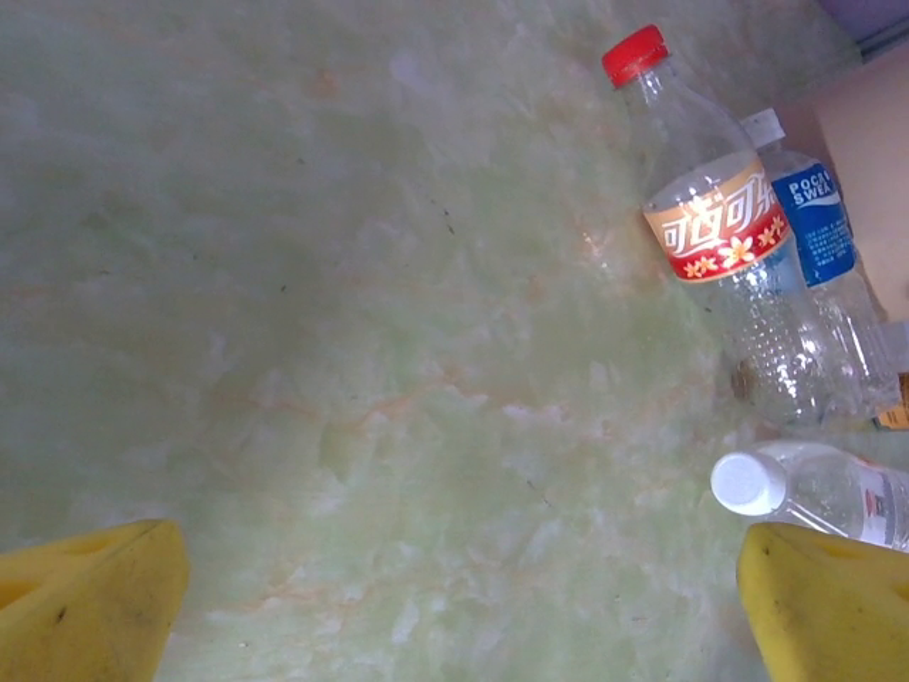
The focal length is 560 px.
the tan label located at [715, 235]_width:
42mm
the white-capped bottle located at [815, 486] z distance from camera:
292mm
